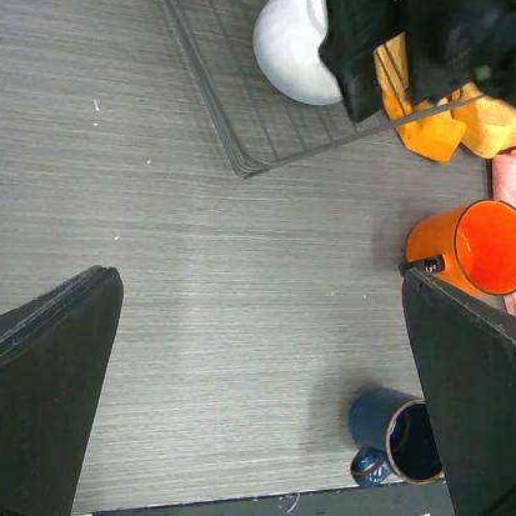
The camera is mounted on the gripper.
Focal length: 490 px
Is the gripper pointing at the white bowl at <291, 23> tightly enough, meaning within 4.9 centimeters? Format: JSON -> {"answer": false}
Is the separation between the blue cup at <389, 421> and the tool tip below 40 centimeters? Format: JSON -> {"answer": true}
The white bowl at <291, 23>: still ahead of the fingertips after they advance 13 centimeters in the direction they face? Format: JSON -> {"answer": true}
